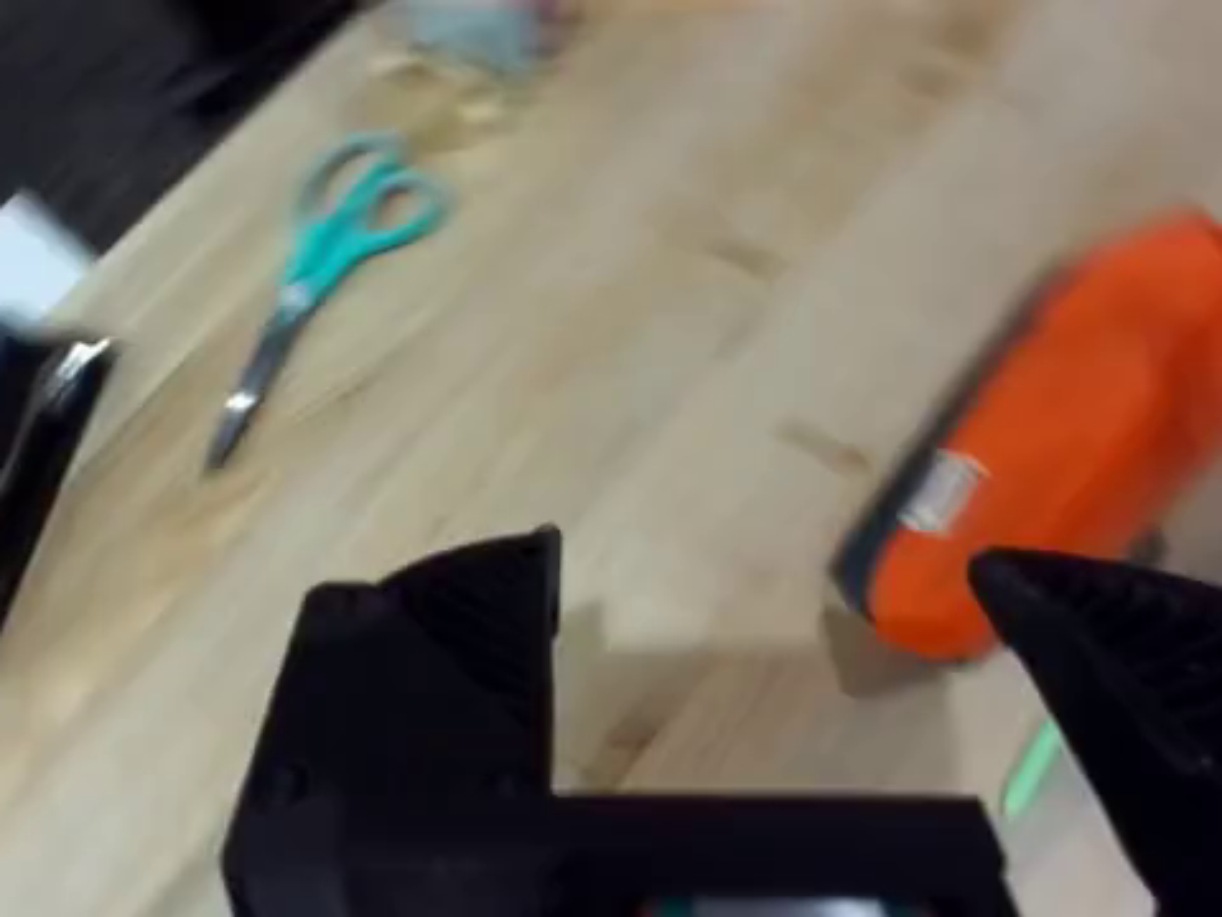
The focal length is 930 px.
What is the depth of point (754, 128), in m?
0.504
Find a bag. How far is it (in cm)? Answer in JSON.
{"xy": [1093, 419], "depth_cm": 37.3}
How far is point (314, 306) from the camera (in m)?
0.494
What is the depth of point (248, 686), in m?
0.447
